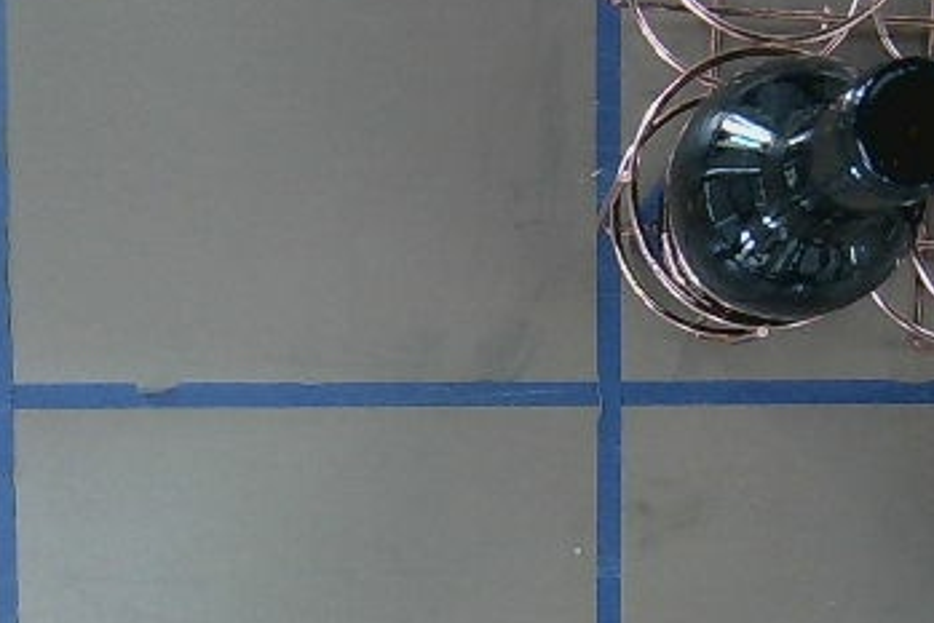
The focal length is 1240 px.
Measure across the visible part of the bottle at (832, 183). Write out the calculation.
Physical size ≈ 6.7 cm
Edge pixels: (702, 103), (914, 234)
Size in pixels = √((914 - 702)² + (234 - 103)²) = 249 px
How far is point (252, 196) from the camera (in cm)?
49.4
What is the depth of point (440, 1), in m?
0.491
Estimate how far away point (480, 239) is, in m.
0.497
